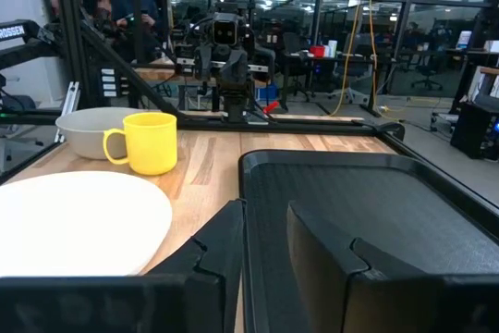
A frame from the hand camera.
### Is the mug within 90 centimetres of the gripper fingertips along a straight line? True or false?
true

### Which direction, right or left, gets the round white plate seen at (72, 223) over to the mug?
right

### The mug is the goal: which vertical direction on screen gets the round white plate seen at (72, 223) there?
up

